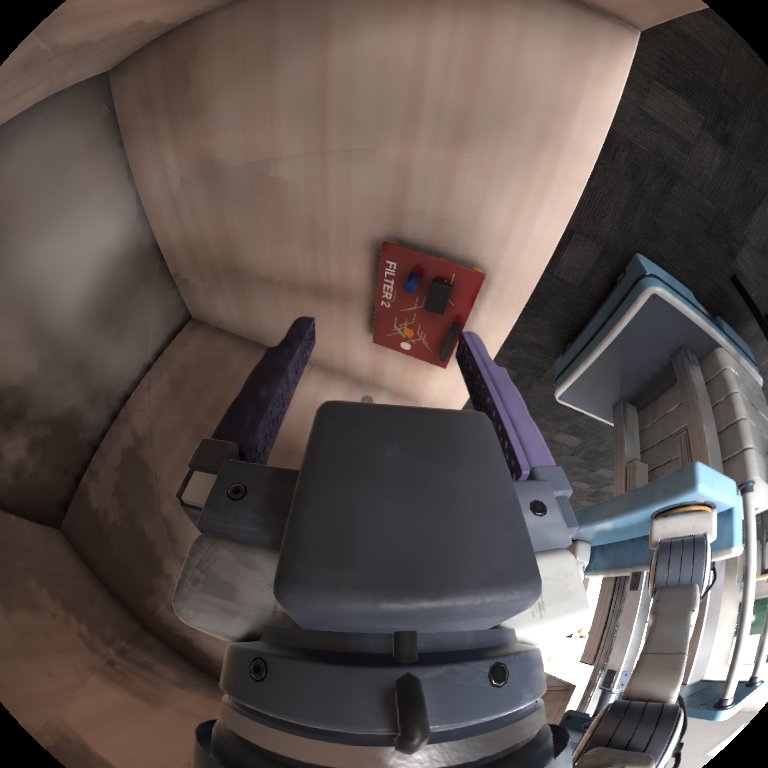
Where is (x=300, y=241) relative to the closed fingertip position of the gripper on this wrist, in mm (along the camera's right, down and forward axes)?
(-59, -71, 18)

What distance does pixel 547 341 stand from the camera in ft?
3.35

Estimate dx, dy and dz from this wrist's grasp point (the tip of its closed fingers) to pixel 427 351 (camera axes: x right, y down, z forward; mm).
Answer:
(30, 3, 49)

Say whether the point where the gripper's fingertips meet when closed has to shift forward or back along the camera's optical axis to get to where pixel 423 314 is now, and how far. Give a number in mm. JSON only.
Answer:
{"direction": "forward", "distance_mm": 22}

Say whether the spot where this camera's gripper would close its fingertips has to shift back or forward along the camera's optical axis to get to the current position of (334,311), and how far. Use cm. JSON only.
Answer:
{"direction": "forward", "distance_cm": 6.5}

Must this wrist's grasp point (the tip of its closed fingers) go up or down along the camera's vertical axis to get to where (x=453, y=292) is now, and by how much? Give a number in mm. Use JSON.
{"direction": "up", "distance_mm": 26}

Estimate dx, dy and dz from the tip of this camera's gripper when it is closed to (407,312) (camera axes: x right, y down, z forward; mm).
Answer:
(13, -20, 25)

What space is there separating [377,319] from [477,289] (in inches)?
3.02

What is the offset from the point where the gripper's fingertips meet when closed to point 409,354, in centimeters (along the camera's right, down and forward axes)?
(1.7, 0.4, 5.9)

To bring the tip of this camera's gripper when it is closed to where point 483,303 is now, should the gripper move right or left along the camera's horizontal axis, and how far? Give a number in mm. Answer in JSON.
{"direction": "right", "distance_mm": 59}

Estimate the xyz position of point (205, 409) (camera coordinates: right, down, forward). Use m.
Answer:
(-0.184, 0.026, 0.271)

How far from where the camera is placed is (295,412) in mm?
280

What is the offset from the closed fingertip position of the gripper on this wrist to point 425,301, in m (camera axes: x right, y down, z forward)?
(0.024, -0.024, 0.012)

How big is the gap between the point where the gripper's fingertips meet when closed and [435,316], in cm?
4.0

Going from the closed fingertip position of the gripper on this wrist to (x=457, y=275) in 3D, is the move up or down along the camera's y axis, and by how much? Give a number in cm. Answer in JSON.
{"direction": "up", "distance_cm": 3.3}

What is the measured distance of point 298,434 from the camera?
10.59 inches

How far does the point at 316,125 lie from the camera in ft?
0.37

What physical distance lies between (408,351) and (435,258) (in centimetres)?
8.5

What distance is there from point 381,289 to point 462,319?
5.4cm

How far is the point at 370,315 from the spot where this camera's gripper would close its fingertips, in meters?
0.06
